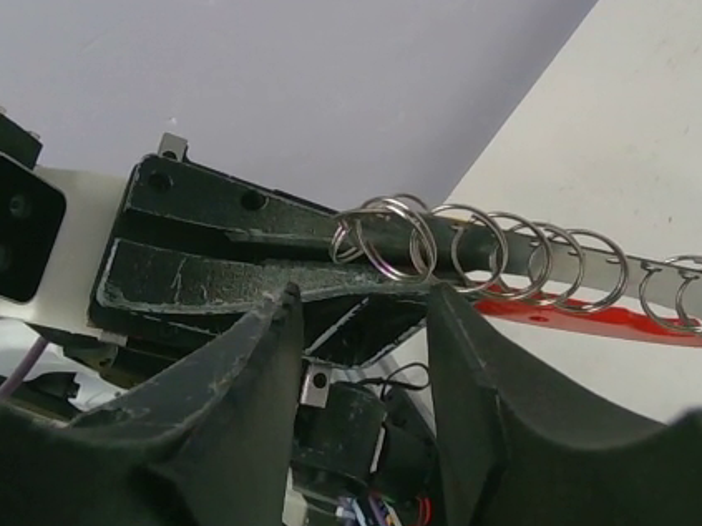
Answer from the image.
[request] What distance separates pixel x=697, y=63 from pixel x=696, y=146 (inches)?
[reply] 3.8 inches
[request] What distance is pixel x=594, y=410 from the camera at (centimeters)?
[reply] 7.7 centimeters
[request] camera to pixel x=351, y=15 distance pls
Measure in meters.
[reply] 0.719 meters
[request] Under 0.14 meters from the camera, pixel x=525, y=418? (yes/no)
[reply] Yes
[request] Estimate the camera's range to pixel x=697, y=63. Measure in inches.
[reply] 22.5 inches
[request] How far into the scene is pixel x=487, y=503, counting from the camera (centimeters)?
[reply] 7.7 centimeters
